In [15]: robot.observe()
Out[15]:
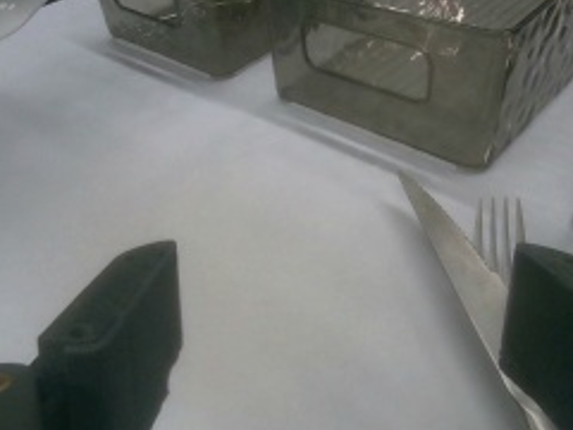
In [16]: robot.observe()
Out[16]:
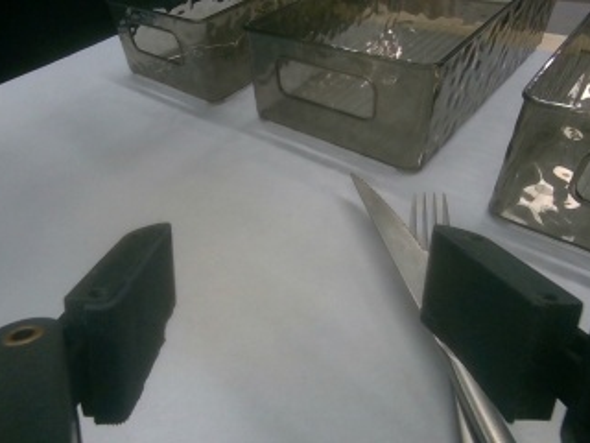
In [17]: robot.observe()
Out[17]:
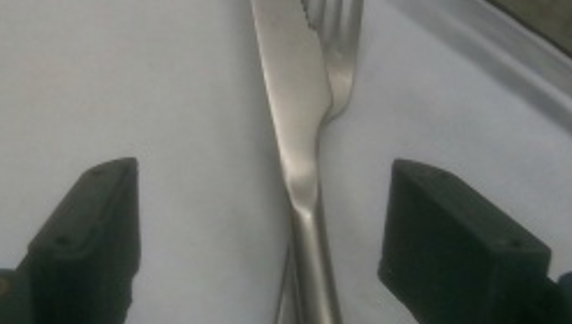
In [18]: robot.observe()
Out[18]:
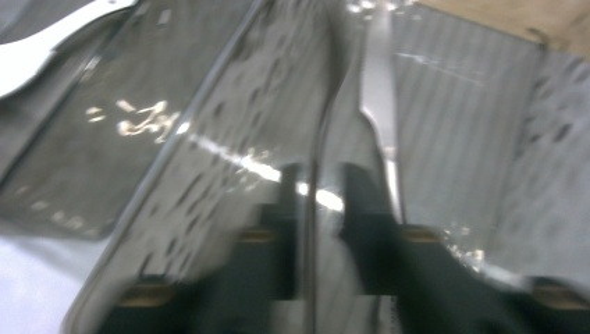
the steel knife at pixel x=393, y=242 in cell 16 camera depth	22.4 centimeters
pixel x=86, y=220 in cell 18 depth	15.0 centimeters
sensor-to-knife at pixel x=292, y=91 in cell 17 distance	16.7 centimeters
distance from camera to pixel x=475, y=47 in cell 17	18.6 centimeters
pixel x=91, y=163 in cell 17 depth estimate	16.3 centimeters
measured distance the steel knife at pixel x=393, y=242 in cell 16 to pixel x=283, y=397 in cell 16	10.0 centimeters
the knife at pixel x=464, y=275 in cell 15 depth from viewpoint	21.2 centimeters
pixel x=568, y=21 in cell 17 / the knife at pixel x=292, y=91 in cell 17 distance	9.1 centimeters
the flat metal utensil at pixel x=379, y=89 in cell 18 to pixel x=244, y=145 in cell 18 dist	9.3 centimeters
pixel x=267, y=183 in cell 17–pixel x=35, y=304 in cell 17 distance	10.5 centimeters
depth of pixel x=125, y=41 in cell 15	44.3 centimeters
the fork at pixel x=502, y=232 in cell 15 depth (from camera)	24.1 centimeters
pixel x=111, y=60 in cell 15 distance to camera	42.3 centimeters
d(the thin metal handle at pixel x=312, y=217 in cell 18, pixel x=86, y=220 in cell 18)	11.6 centimeters
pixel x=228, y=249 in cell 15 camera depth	25.4 centimeters
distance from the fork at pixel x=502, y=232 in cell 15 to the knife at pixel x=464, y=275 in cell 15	4.4 centimeters
